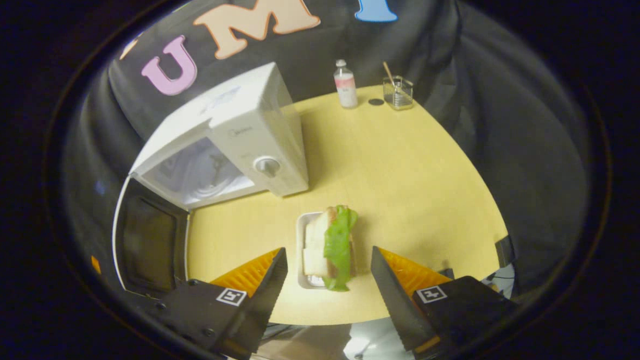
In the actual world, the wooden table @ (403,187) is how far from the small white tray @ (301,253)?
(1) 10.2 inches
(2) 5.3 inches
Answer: 1
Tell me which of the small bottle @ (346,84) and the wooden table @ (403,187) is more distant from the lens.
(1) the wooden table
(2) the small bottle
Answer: 2
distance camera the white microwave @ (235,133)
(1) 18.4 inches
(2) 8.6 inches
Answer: 2
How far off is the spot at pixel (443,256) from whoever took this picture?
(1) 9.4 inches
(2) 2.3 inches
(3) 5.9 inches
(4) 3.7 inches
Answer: 1
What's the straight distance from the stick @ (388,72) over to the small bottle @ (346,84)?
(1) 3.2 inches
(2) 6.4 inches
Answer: 2
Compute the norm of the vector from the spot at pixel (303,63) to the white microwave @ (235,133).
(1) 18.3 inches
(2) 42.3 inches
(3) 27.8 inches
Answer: 1
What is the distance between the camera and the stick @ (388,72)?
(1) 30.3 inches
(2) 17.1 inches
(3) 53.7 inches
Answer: 2
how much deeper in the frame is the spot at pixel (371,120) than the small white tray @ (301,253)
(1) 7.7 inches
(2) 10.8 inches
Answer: 1
